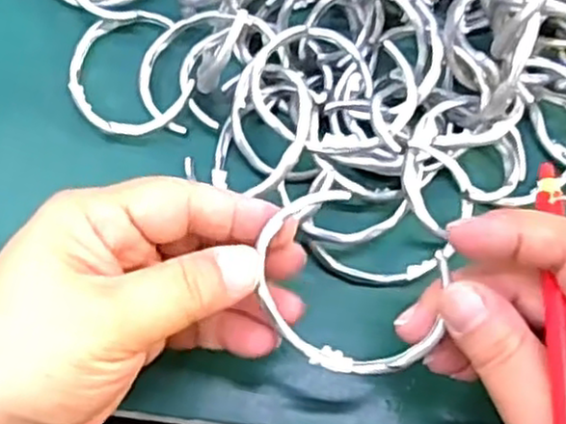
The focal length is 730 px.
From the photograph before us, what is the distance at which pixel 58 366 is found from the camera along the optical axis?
0.20 m

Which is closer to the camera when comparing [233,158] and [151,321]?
[151,321]

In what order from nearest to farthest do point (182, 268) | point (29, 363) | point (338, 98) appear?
point (29, 363) < point (182, 268) < point (338, 98)

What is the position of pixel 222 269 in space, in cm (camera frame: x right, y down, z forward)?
(-2.0, 1.8, 23.3)

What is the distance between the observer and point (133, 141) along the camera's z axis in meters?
0.33

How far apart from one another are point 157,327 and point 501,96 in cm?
16.6

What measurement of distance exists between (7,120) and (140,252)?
12.8 centimetres

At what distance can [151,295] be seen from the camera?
0.717 feet

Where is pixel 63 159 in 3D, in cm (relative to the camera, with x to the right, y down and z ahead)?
(-9.7, -2.3, 31.8)

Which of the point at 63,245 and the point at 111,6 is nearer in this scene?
the point at 63,245

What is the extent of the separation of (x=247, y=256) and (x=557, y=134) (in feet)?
0.57

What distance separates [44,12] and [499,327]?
25.3 centimetres

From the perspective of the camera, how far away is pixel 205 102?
0.33m

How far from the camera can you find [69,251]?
0.22m

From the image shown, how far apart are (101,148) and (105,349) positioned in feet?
0.44

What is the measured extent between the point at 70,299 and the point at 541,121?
0.738 ft

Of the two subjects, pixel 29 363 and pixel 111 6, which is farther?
pixel 111 6

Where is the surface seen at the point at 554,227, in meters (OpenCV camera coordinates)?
(0.082, 0.005, 0.223)

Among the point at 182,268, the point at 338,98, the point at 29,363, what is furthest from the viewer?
the point at 338,98

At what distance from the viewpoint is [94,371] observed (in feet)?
0.68

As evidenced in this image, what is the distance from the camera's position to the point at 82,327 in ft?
0.69

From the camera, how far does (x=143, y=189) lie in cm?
23.7

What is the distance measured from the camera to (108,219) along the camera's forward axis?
0.23m
